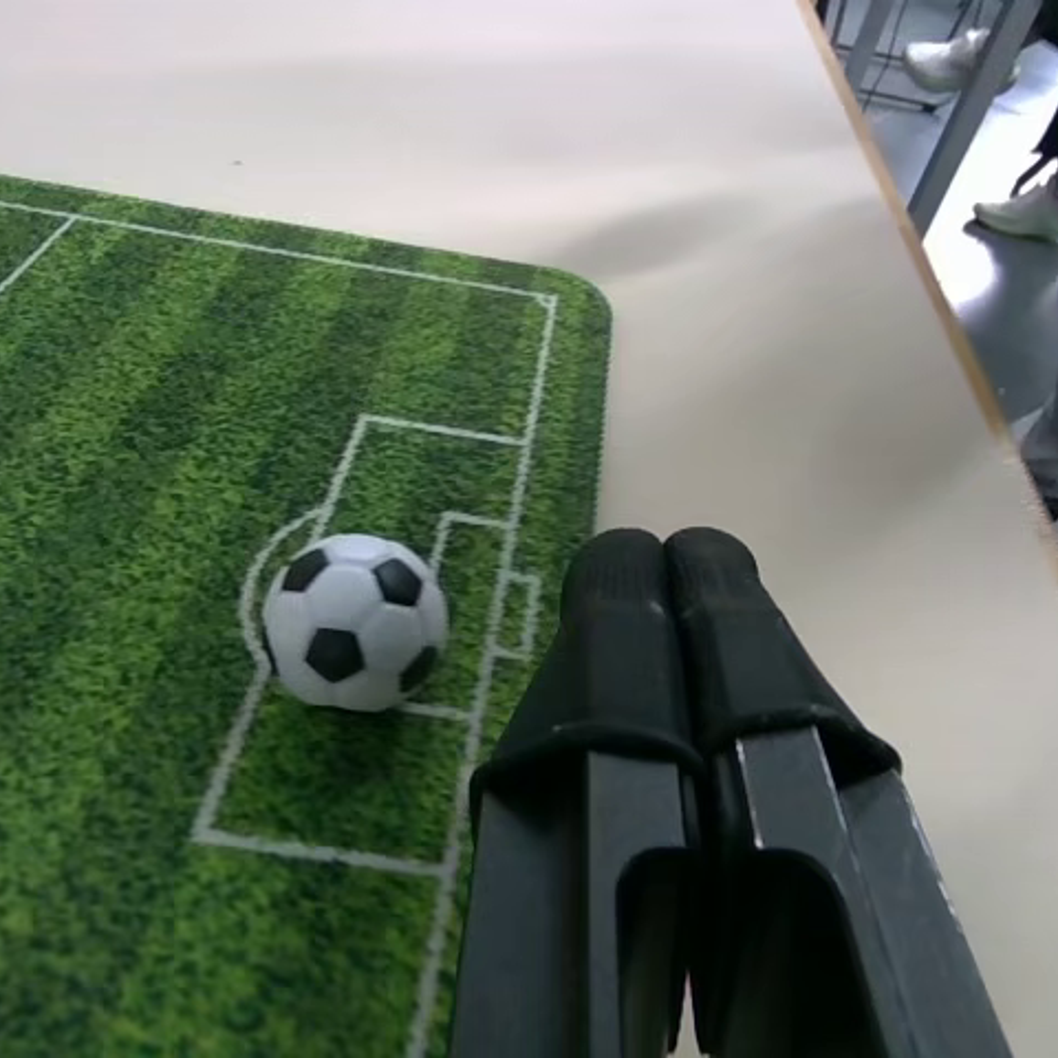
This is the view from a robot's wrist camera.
1 centimetre: is the ball wider than that? True or false?
Answer: true
Camera distance of the ball?
Answer: 11.0 centimetres
